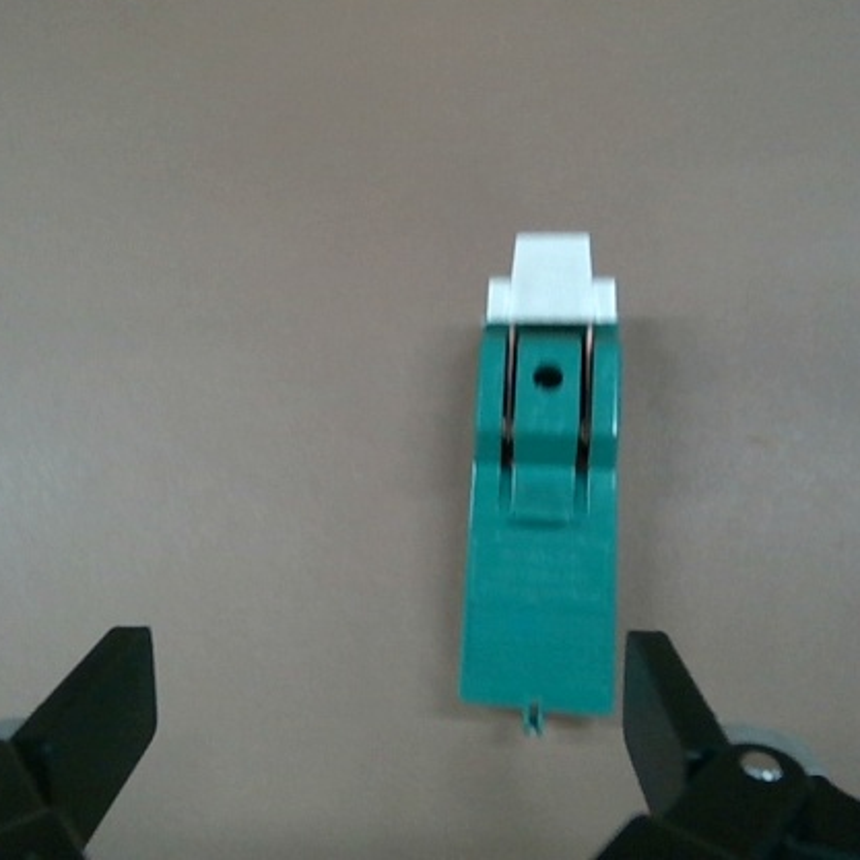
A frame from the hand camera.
**Measure the width of the load switch from the image.**
approximately 4.3cm

**What depth would a depth sensor at the camera report for the lever?**
approximately 23.4cm

**How far is the load switch from where the picture was taken?**
approximately 23.1cm

**From the image, estimate how long the load switch really is.**
approximately 14.1cm

